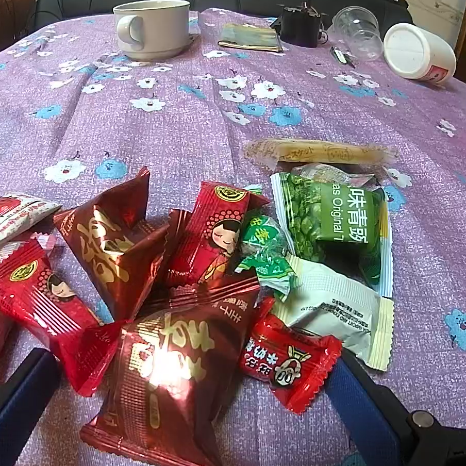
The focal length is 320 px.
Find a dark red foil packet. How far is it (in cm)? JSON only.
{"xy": [120, 251], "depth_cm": 11.1}
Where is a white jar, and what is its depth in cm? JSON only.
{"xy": [415, 53], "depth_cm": 27.6}
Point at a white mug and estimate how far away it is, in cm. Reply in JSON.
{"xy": [152, 28], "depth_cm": 25.7}
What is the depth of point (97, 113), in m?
0.22
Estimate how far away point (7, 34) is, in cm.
107.2
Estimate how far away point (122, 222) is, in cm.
11.9
